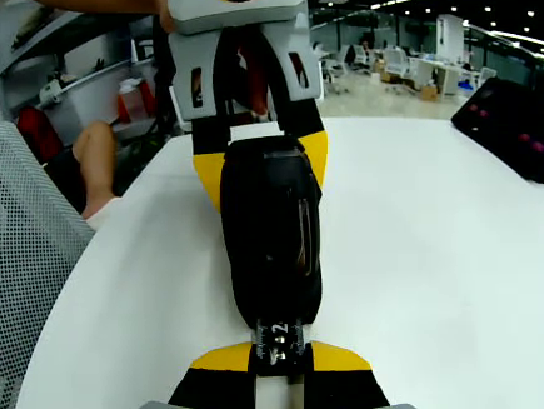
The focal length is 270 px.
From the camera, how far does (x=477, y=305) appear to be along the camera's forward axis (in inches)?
4.81

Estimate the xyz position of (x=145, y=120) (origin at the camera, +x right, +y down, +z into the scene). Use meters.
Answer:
(-0.500, -0.333, 0.926)

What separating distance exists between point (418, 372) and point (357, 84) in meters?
4.59

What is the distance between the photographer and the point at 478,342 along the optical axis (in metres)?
0.10

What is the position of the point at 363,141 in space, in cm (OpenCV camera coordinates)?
(12.5, -8.7, 34.1)

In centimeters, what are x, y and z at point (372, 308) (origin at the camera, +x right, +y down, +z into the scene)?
(5.8, 6.1, 13.9)

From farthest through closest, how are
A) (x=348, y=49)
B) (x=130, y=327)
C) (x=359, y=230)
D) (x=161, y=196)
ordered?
(x=348, y=49)
(x=161, y=196)
(x=359, y=230)
(x=130, y=327)

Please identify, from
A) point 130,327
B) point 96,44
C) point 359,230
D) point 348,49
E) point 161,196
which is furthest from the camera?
point 348,49

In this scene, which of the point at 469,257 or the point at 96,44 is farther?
the point at 96,44

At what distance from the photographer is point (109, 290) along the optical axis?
0.17 meters

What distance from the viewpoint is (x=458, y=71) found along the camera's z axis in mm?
2973

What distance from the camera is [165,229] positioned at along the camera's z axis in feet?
0.73

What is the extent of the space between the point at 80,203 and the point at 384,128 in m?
0.93

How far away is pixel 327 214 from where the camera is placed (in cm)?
21.8

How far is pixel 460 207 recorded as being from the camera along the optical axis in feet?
0.67

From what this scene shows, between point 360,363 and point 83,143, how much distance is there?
41.91 inches

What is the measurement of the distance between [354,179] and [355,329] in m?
0.17

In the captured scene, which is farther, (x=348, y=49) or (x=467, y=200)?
(x=348, y=49)

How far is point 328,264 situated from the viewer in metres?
0.17

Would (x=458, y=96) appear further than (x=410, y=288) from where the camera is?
Yes

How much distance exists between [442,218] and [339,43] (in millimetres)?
5829

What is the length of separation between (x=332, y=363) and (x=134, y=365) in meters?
0.11

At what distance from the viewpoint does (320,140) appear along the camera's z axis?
0.528 feet
